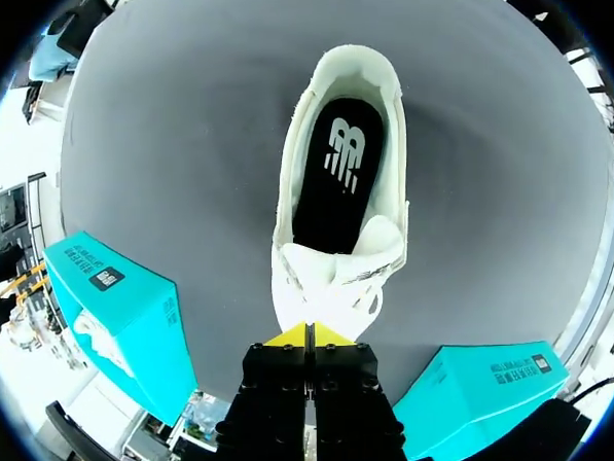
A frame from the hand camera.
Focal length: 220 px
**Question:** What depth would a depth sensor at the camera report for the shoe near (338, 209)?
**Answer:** approximately 18.0 cm

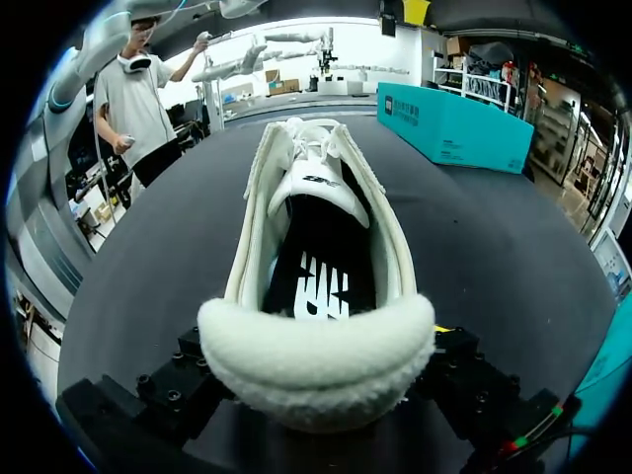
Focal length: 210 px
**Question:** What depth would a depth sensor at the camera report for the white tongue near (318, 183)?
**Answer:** approximately 10.8 cm

